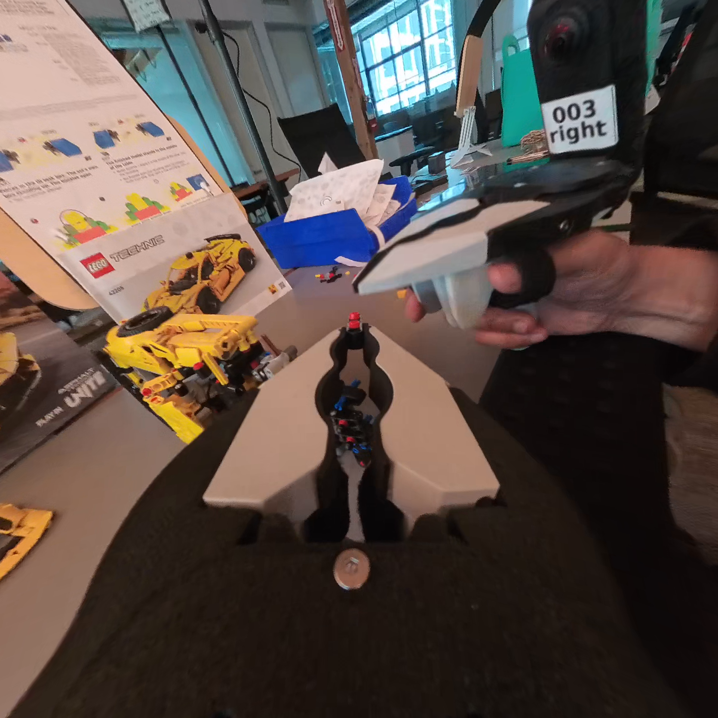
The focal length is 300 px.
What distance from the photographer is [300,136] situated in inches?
52.00

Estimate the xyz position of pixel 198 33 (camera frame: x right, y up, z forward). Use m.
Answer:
(-1.867, 3.775, 3.493)

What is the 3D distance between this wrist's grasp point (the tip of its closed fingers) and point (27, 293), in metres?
0.74

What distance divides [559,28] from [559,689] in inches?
9.28

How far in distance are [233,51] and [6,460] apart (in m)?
5.49

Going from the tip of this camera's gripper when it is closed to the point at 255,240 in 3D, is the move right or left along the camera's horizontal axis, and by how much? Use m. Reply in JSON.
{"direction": "left", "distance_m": 0.190}

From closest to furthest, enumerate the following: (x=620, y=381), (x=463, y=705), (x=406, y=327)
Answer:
(x=463, y=705), (x=620, y=381), (x=406, y=327)

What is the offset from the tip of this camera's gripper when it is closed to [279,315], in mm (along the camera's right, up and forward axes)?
(-136, 60, 360)

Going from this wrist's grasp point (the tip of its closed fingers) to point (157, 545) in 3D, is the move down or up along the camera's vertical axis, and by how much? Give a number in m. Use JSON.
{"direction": "down", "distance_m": 0.049}

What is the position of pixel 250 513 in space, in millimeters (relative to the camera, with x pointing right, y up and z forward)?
(-22, -32, 62)

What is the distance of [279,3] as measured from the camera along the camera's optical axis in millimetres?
4112

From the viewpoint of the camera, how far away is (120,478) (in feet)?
0.99

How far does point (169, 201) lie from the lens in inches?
19.48

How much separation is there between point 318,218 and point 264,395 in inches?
21.74

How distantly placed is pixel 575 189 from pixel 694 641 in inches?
7.61

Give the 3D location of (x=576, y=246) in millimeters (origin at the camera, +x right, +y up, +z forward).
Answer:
(119, 62, 165)

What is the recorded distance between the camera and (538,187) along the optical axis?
162 mm

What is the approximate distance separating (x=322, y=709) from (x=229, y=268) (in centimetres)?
56.0

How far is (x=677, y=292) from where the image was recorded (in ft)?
0.63

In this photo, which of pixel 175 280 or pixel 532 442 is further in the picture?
pixel 175 280

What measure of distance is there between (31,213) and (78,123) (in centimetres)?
16.2

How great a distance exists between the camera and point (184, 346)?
0.20 metres

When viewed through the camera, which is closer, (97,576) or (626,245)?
(97,576)

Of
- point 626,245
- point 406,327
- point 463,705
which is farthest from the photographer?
point 406,327

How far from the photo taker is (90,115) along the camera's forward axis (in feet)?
1.47

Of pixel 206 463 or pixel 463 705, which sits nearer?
pixel 463 705

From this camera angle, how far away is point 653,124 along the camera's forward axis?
918 mm
